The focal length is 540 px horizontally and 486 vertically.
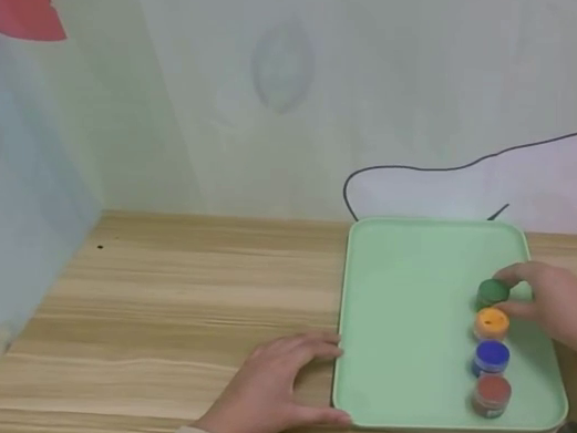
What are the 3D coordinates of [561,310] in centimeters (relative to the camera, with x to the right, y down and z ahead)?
(25.0, 9.6, 46.1)

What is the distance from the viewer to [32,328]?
1.989 ft

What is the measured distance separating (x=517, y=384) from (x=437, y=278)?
0.160 meters

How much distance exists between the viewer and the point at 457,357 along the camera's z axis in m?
0.513

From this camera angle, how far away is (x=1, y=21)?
1.891 feet

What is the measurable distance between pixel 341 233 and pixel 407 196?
0.097m

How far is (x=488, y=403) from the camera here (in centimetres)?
46.5

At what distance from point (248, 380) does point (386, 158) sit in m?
0.317

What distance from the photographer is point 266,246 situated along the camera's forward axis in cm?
67.9

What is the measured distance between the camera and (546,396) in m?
0.473

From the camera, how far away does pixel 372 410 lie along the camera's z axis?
0.476m

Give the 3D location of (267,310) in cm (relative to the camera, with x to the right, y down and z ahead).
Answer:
(-2.1, 11.4, 60.2)

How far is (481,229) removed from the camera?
65.8 cm

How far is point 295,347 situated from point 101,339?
21.7 centimetres

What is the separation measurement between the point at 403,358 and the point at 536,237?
0.940 ft

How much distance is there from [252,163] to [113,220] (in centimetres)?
19.8

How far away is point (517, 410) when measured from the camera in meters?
0.467

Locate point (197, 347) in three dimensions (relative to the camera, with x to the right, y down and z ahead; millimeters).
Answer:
(-91, 149, 572)
